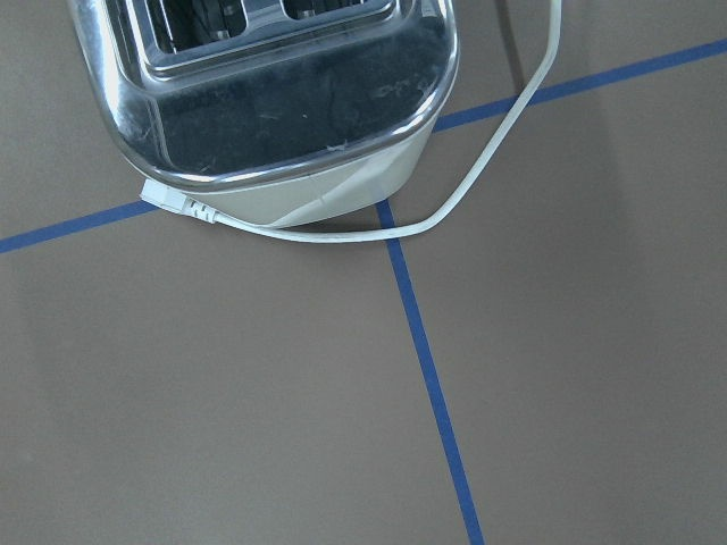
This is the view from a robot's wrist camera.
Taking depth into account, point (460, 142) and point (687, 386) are 24.9 cm apart.
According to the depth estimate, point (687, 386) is 39.2 cm from the camera.
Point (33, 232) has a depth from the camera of 39.4 cm.
